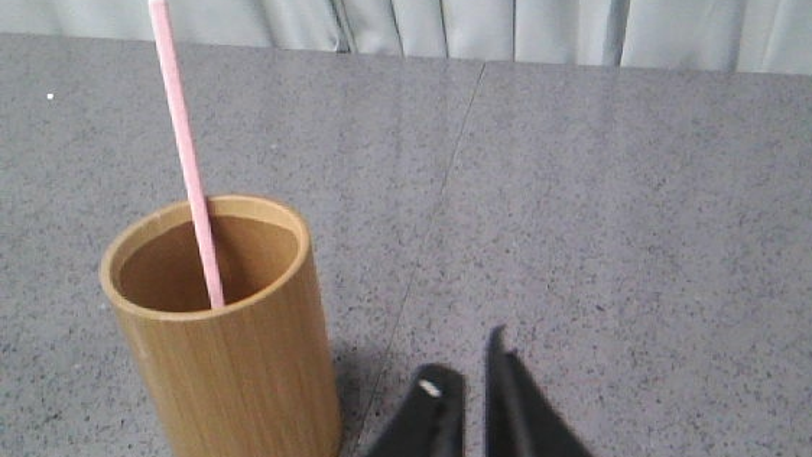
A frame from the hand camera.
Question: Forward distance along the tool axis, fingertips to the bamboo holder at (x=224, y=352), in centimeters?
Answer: 14.0

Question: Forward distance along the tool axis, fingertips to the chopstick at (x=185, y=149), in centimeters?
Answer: 20.1

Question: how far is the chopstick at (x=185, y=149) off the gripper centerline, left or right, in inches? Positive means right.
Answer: -4.8

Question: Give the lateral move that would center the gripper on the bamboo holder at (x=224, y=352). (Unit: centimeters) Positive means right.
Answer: -9.3

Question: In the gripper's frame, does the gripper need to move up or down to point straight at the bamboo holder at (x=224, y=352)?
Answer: down

